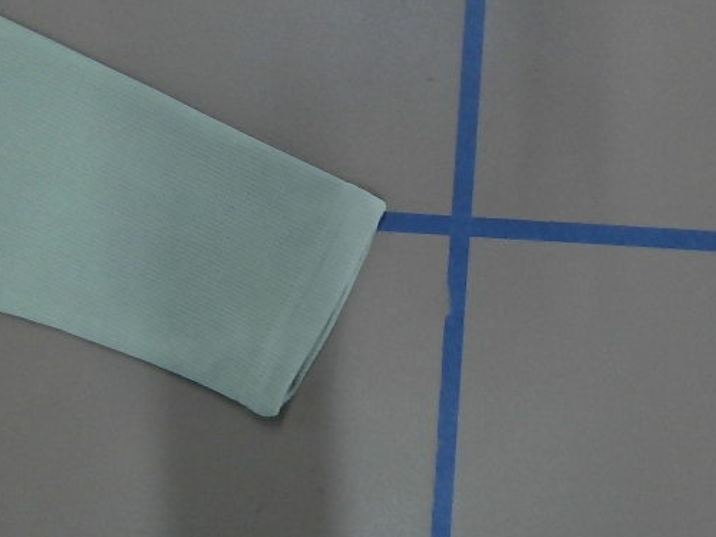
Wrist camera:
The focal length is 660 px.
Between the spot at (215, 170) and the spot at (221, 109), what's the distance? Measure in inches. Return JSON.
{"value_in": 1.2}

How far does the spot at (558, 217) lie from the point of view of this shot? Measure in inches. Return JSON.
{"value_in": 13.0}

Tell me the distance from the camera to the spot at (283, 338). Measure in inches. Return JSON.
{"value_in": 13.4}

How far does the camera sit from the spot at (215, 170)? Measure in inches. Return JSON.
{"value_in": 13.4}

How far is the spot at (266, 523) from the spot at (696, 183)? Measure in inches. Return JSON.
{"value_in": 10.9}

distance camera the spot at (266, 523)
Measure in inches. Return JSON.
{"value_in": 13.5}

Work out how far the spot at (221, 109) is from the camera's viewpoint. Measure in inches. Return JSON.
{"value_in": 13.4}

